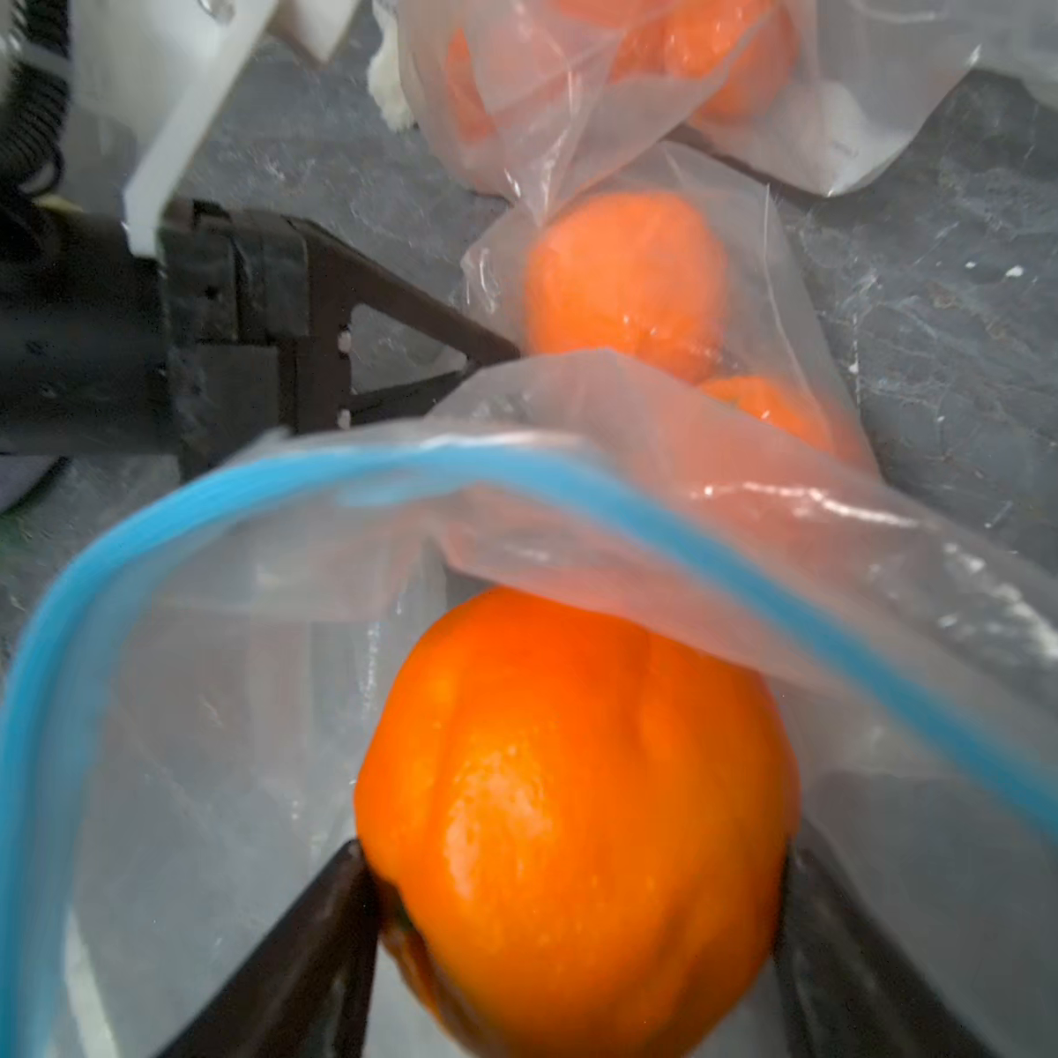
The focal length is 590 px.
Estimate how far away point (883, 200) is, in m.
0.260
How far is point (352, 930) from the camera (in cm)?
8.0
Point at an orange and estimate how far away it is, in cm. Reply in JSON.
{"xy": [578, 791], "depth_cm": 7.6}
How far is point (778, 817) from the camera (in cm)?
8.6
